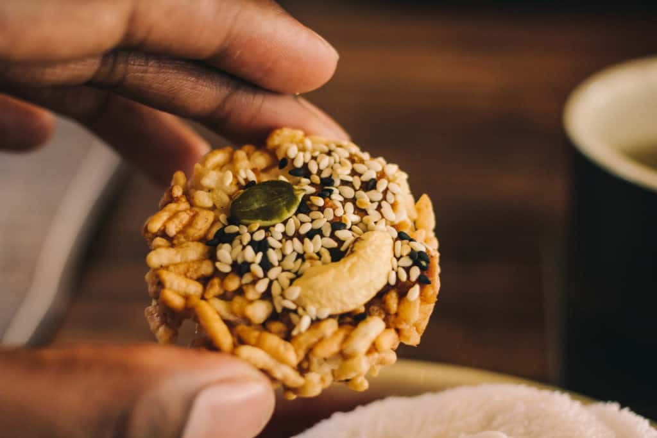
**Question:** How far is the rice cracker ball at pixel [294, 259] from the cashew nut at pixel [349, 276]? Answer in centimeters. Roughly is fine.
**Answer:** They're about 1 cm apart.

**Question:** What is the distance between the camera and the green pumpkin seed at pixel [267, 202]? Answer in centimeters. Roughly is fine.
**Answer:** The green pumpkin seed at pixel [267, 202] sits about 17 cm away.

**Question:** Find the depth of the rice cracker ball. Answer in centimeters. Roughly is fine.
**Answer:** Looks like 16 cm.

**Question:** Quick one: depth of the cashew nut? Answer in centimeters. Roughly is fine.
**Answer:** About 16 cm from the camera.

